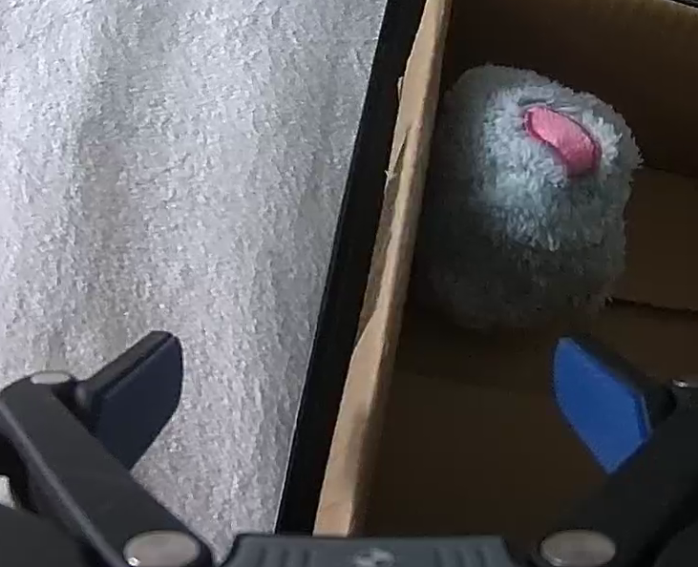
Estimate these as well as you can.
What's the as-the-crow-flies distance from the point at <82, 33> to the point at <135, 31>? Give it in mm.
27mm
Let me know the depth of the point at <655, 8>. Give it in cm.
20.8cm
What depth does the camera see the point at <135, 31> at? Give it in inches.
12.2in
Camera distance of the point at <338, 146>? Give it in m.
0.291m
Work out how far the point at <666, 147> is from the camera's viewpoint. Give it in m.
0.264m
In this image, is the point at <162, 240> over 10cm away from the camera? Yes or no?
yes
